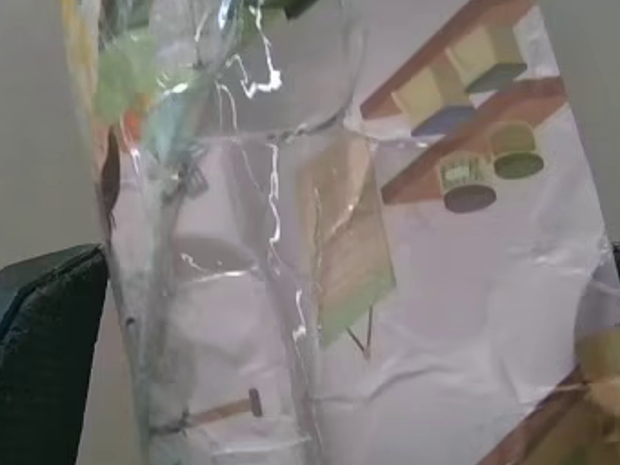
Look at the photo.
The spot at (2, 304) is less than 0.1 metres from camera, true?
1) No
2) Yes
2
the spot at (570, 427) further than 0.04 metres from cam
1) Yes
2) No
1
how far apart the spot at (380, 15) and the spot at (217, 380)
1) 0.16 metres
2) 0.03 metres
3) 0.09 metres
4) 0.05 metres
4
